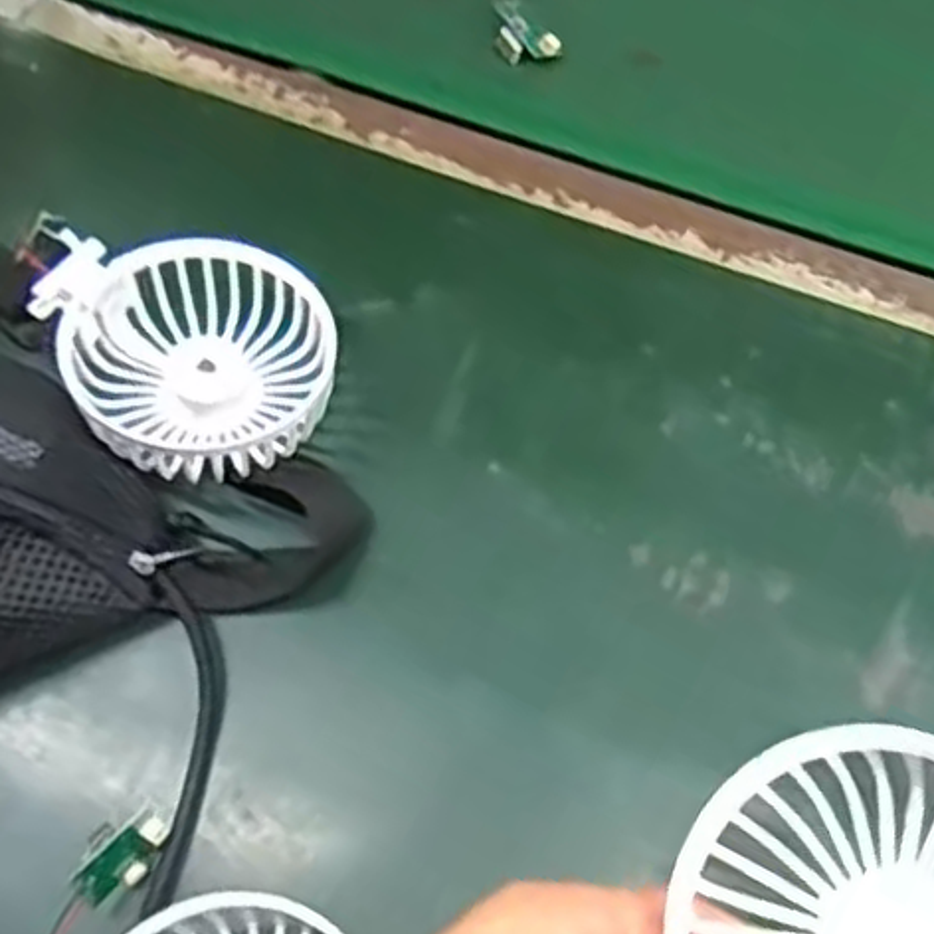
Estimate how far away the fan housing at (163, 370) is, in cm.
41.1
